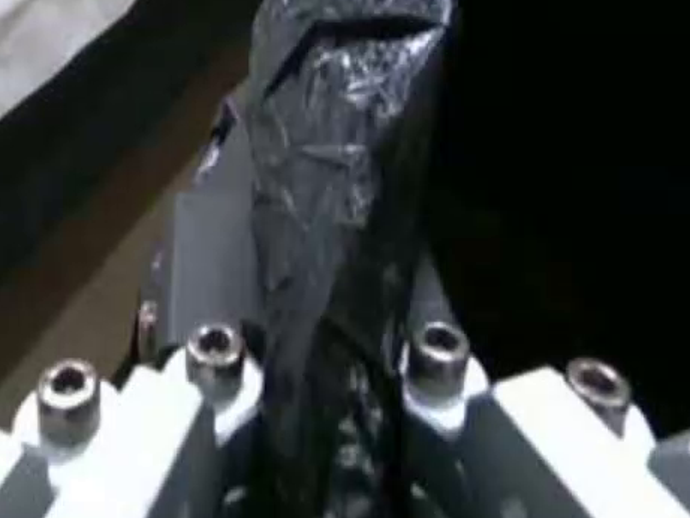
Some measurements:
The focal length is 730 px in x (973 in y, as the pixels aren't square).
At what distance from the camera does point (421, 446) appear? (Unit: centimeters) -> 10.2
Report the depth difference of point (356, 231) with respect to point (121, 463). (Unit: centimeters) -> 2.5
For this image, is the camera closer to point (172, 427) or not, when compared with point (321, 130)? (Y/N) -> Y
I'd like the distance from the camera to point (190, 387). (Unit: centimeters) -> 8.9
What's the distance to point (282, 403) from the camera position? (Unit: centimeters) -> 9.9
Point (121, 463) from point (356, 231), distance? (Unit: centimeters) -> 4.1
